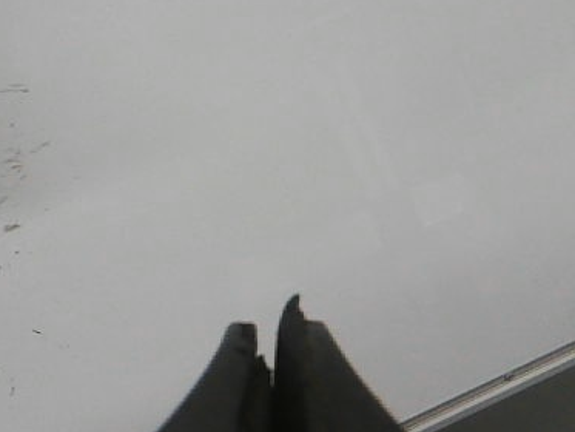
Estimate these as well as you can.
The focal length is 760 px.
Q1. Given point <409, 428> and the whiteboard near <372, 70>, return the one farther from the camera.
Options: the whiteboard near <372, 70> | point <409, 428>
A1. point <409, 428>

Q2. Measure the straight-line distance from the whiteboard near <372, 70> to point <269, 184>.
Options: 16.0 cm | 7.3 cm
A2. 7.3 cm

Q3. camera to point <506, 141> distance pls
Options: 134.4 cm | 39.8 cm | 73.1 cm | 247.1 cm
A3. 39.8 cm

Q4. Guess how far point <347, 256> is from the lens.
Options: 61.6 cm | 25.5 cm | 95.6 cm | 39.7 cm
A4. 39.7 cm

Q5. Tell me how far into the scene point <269, 184> sits, measured from the camera.
Options: 7.9 cm | 79.1 cm | 36.7 cm | 17.0 cm
A5. 36.7 cm

Q6. Give an estimate of the distance between point <347, 256> and point <524, 34>.
Options: 8.4 cm | 5.0 cm | 14.1 cm
A6. 14.1 cm

Q7. From this vantage point, how far off is point <524, 34>?
Options: 159.8 cm | 328.9 cm | 77.6 cm | 37.7 cm
A7. 37.7 cm

Q8. What's the as-the-crow-flies distance from point <506, 141> to point <433, 235>?
Options: 6.2 cm | 3.0 cm
A8. 6.2 cm

